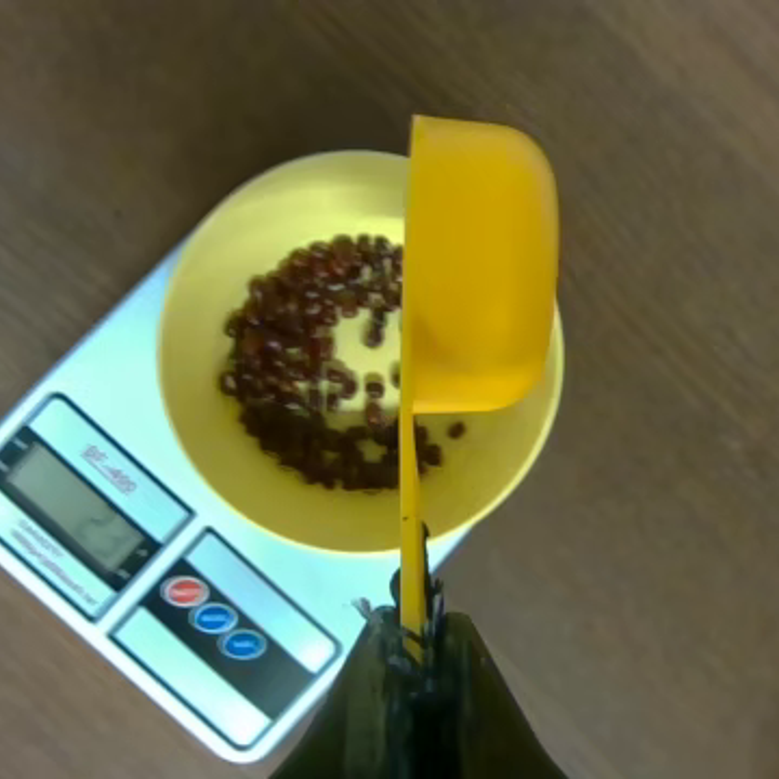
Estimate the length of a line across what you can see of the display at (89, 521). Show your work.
True size ≈ 5.2 cm
Endpoints: (19, 459), (128, 555)
Size in the image = sqrt((128 - 19)^2 + (555 - 459)^2) = 145 px
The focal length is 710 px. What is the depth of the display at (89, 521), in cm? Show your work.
Distance = focal length * true size / size in the image = 710 * 5.2 / 145 = 25.5 cm
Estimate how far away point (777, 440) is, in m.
0.31
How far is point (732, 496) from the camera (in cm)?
30.8
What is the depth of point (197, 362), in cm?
22.2
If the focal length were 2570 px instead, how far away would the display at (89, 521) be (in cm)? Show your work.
Distance = focal length * true size / size in the image = 2570 * 5.2 / 145 = 92.2 cm
